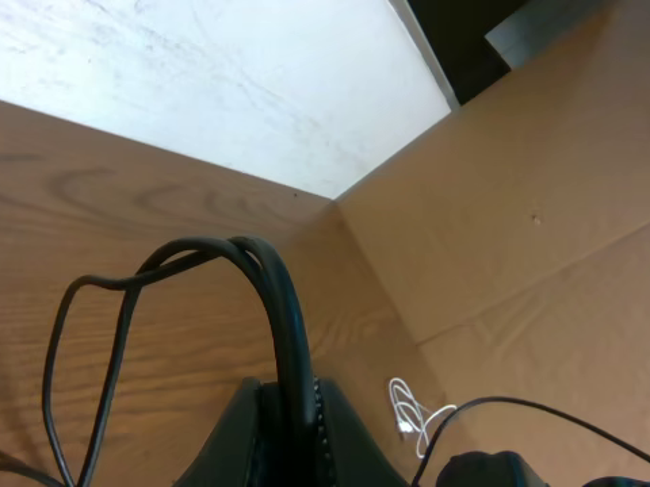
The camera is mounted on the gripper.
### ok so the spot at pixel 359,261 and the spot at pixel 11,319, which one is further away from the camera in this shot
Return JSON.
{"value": "spot at pixel 359,261"}

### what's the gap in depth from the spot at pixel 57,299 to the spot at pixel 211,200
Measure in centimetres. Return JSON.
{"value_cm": 30.4}

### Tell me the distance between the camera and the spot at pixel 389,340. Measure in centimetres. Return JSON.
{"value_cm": 92.4}

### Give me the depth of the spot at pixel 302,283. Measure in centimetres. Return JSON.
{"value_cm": 73.8}

